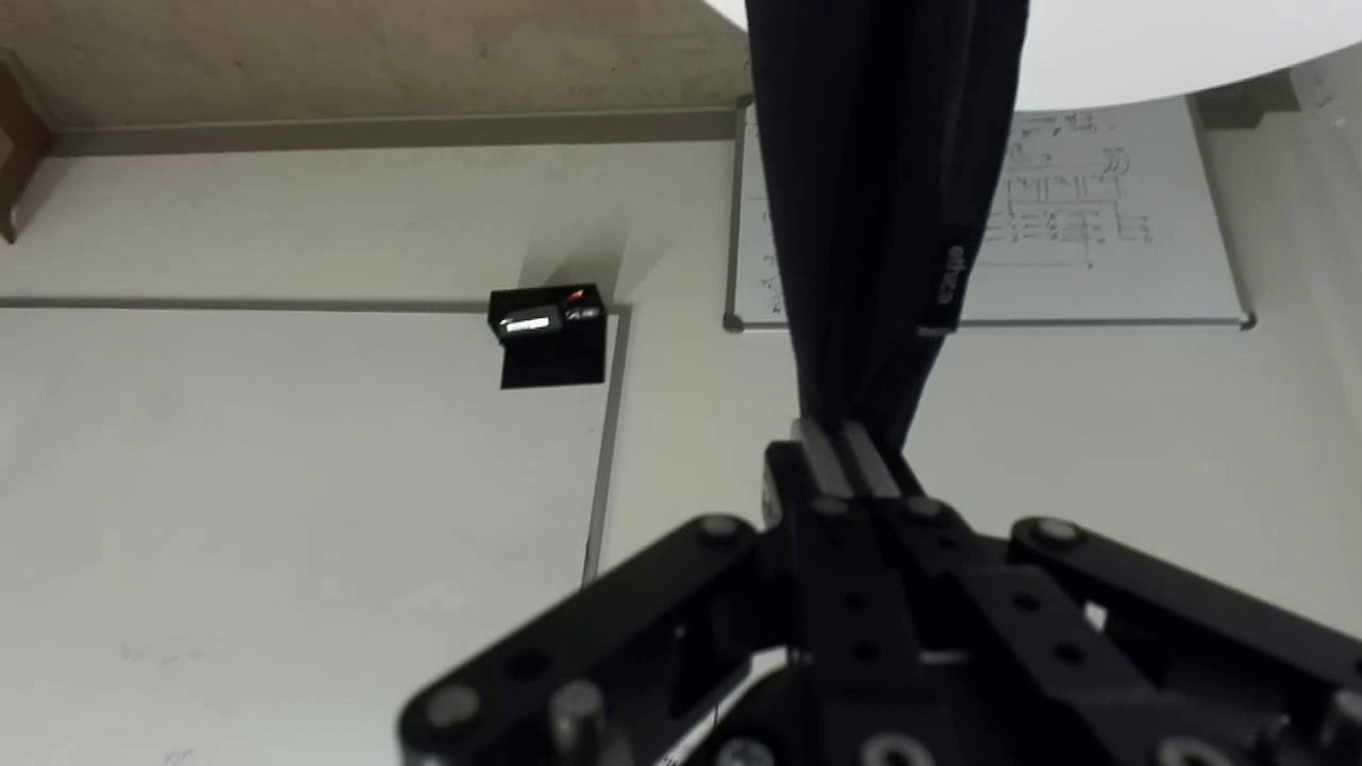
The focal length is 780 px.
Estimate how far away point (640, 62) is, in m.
1.725
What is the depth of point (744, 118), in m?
1.720
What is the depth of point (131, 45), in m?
1.838
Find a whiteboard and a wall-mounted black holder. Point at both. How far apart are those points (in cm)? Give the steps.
Whiteboard: at (266, 532), depth: about 140.3 cm
Wall-mounted black holder: at (553, 336), depth: about 144.3 cm
Offset across the image: about 62.1 cm
Depth offset = 144.3 - 140.3 = 4.0 cm
Straight-line distance = sqrt(offset across the image^2 + depth offset^2) = sqrt(62.1^2 + 4.0^2) = 62.2 cm
